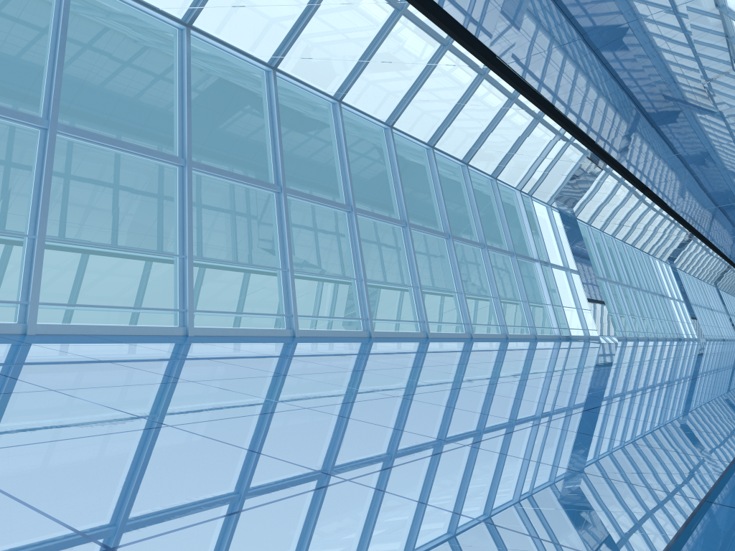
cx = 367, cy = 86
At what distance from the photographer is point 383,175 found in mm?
43209

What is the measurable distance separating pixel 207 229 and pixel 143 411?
165 feet

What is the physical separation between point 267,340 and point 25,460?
6.17 meters

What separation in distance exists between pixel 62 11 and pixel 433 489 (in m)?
7.41

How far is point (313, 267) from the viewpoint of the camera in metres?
43.5

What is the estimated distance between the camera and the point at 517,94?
8736 millimetres

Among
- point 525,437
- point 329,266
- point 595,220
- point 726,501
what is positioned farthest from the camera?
point 329,266

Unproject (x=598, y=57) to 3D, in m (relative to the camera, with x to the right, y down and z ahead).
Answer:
(2.92, -0.37, 7.68)

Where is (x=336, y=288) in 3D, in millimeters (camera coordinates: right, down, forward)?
(-2126, 13750, 41380)

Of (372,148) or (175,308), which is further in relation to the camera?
(175,308)

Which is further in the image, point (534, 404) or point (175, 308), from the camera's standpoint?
point (175, 308)

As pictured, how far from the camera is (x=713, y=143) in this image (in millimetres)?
11224

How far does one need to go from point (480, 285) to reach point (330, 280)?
37.9 ft

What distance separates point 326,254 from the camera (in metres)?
43.1

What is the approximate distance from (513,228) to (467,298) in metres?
5.76

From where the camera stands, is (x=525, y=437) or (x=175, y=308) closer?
(x=525, y=437)

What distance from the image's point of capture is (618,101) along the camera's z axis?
906cm

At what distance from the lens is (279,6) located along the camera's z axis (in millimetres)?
7553

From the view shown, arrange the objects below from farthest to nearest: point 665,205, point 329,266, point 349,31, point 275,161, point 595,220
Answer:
point 329,266, point 595,220, point 665,205, point 275,161, point 349,31

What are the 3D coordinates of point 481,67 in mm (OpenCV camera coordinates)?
(1484, -240, 7929)

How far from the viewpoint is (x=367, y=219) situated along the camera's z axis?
41903 mm

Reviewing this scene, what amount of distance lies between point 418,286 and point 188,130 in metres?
6.24

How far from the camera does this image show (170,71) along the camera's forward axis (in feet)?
188
